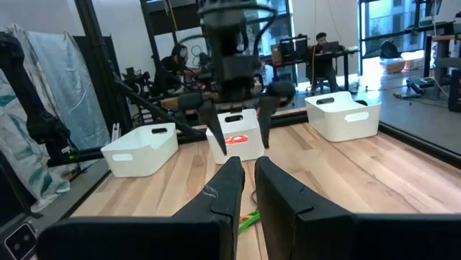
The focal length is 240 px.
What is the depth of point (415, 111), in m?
2.67
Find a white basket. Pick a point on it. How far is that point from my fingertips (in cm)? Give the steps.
Where the fingertips would meet: pixel (252, 170), depth ≈ 10.9 cm
White basket: pixel (140, 152), depth ≈ 56.6 cm
Ahead = object depth - fingertip depth = 56.6 - 10.9 = 45.7 cm
Right of the fingertips ≈ -22.7 cm
Down from the fingertips ≈ 3.3 cm
Straight-line distance = sqrt(ahead^2 + right^2 + down^2) = sqrt(45.7^2 + (-22.7)^2 + 3.3^2) = 51.1 cm
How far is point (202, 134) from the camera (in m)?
0.78
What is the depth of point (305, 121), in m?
0.77
